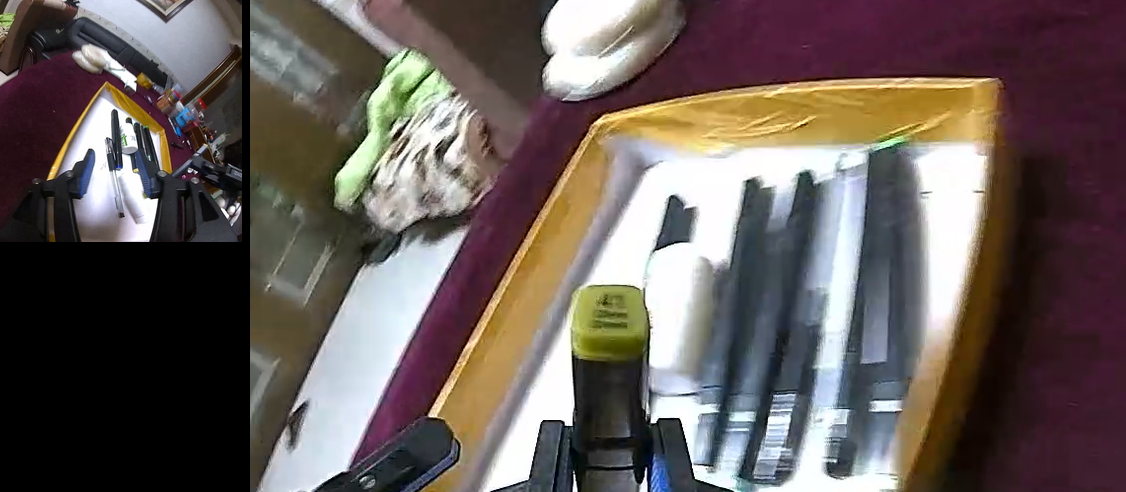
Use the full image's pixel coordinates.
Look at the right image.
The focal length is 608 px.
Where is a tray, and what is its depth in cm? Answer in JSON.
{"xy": [793, 104], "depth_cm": 24.5}
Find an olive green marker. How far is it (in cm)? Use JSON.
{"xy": [608, 369], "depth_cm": 10.2}
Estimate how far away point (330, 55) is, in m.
2.790
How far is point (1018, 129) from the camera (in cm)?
19.4
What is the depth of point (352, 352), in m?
2.417
